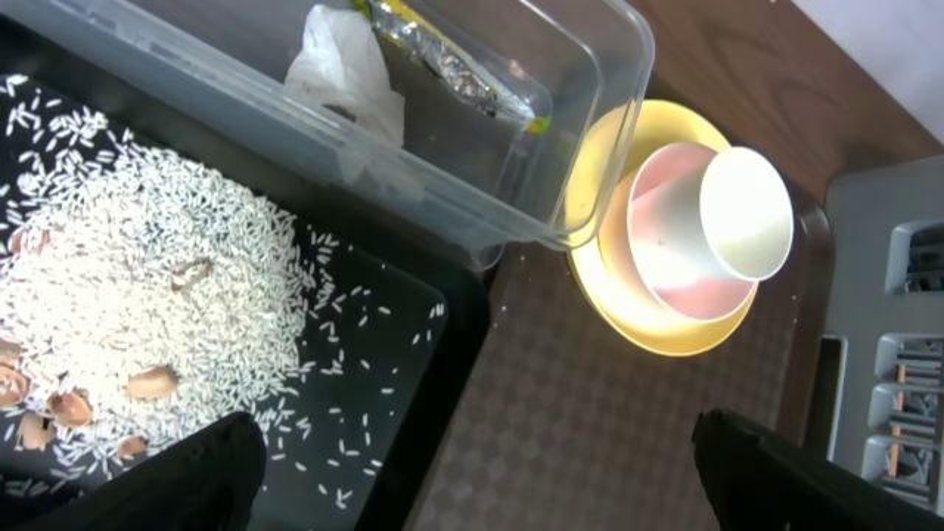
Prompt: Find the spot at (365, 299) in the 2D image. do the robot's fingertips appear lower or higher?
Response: Lower

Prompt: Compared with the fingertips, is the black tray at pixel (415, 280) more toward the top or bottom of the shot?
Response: Top

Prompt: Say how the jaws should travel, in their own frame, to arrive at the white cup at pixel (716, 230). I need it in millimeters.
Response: 138 right, then 29 down, then 185 forward

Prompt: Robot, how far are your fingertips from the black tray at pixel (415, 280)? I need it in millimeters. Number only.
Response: 194

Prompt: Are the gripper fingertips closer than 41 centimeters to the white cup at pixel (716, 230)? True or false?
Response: True

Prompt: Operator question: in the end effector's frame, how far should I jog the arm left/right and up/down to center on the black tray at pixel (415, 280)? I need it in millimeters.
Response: 35 left, then 60 down

